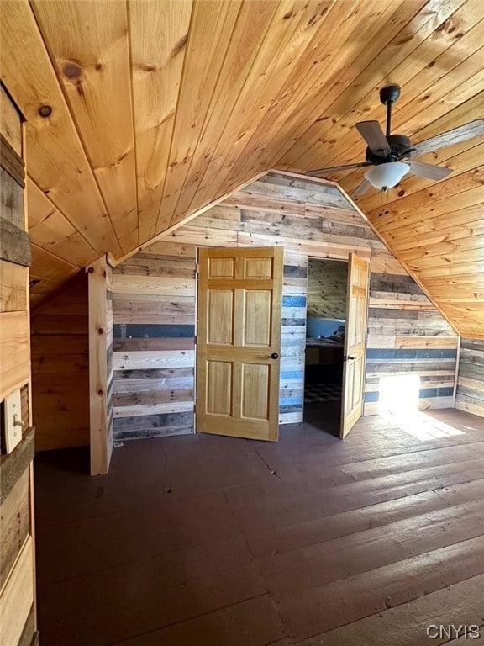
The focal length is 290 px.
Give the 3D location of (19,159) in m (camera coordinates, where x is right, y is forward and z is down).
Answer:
(-0.52, 0.68, -0.38)

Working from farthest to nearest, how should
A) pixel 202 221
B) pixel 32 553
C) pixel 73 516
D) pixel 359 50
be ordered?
1. pixel 202 221
2. pixel 73 516
3. pixel 359 50
4. pixel 32 553

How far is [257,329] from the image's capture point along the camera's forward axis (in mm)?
3105

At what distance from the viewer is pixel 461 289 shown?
3523 mm

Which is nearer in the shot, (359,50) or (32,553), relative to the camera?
(32,553)

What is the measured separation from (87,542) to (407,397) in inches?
158

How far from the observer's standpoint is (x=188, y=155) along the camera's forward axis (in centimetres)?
137

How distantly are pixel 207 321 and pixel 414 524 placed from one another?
240 cm

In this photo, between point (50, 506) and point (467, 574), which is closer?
point (467, 574)

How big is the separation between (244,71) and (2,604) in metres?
1.58

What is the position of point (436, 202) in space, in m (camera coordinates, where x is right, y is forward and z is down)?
(1.88, 2.82, -1.17)

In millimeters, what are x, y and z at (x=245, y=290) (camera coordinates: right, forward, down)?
(40, 3088, -343)

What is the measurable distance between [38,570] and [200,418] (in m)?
1.82

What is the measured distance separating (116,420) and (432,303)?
4278mm

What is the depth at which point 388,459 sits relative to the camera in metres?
2.84

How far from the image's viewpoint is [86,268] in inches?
89.4

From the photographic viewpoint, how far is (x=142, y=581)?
153 centimetres

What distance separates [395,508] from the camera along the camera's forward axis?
2.14 meters

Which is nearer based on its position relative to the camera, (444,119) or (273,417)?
(444,119)

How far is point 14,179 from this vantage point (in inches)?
27.4

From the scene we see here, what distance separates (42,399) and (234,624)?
241 cm

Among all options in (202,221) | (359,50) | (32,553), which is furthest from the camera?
(202,221)

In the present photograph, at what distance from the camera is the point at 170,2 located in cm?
56
